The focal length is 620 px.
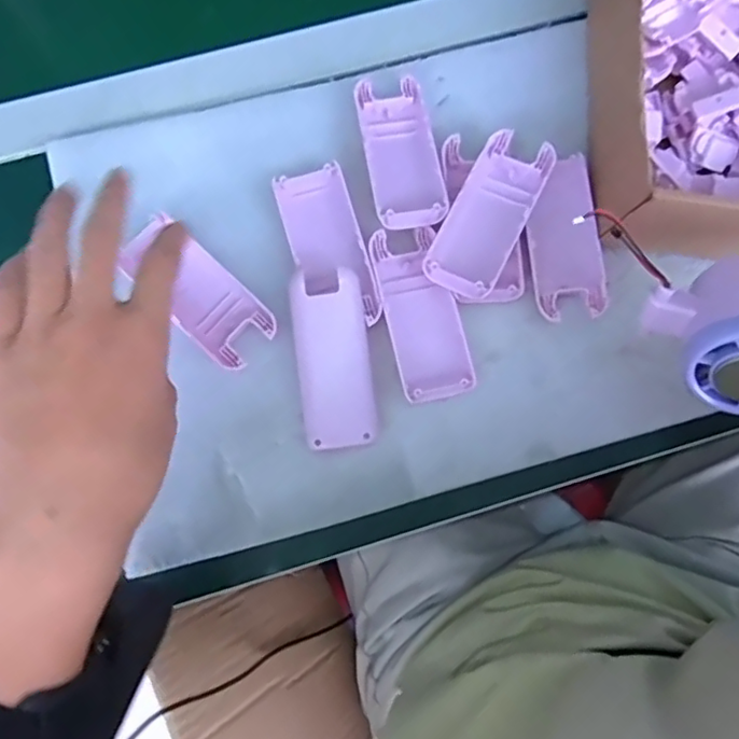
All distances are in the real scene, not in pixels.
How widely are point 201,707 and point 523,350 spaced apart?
334mm

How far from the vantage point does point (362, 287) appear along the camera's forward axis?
0.371 metres

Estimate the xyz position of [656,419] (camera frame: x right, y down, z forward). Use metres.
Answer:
(0.172, 0.030, 0.373)

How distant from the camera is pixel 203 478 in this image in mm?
360

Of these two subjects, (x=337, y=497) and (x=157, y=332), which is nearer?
(x=157, y=332)

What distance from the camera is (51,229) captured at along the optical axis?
0.283 metres

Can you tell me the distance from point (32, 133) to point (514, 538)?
468mm

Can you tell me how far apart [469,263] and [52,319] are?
21.5 centimetres

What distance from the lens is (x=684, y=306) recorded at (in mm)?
285

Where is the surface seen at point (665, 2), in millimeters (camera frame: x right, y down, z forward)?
(180, -224, 381)

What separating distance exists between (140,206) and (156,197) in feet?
0.038

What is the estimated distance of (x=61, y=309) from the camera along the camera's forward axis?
26.9cm

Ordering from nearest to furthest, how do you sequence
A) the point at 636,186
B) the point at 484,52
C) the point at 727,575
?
the point at 636,186
the point at 484,52
the point at 727,575

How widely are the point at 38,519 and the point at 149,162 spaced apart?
9.89 inches

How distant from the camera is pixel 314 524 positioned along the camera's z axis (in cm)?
36.3

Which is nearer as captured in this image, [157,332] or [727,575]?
[157,332]

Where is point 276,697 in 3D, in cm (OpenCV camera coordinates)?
(-7.3, 25.7, 48.9)

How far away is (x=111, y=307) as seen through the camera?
0.278 m

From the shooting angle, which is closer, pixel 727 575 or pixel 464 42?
pixel 464 42

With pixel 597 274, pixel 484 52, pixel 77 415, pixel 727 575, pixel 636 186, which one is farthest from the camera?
pixel 727 575

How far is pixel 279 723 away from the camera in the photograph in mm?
483

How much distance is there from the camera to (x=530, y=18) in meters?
0.431

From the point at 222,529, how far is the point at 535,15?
15.69 inches
